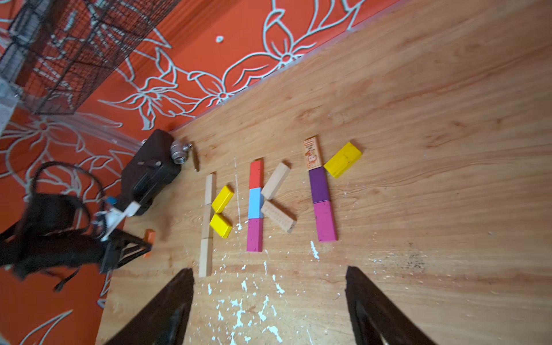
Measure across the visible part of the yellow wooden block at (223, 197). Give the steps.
Physical size: about 6.2 cm
Endpoints: (214, 210), (230, 189)
Size in pixels = sqrt((230 - 214)^2 + (210 - 189)^2) = 26 px
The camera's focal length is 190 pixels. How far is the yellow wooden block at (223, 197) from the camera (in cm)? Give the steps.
Distance from the camera = focal length * physical size / size in pixels = 190 * 6.2 / 26 = 45.3 cm
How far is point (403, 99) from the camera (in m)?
0.331
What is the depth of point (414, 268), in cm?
25.7
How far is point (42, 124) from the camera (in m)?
0.640
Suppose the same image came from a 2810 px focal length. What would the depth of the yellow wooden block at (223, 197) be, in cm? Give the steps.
Distance from the camera = focal length * physical size / size in pixels = 2810 * 6.2 / 26 = 670.1 cm
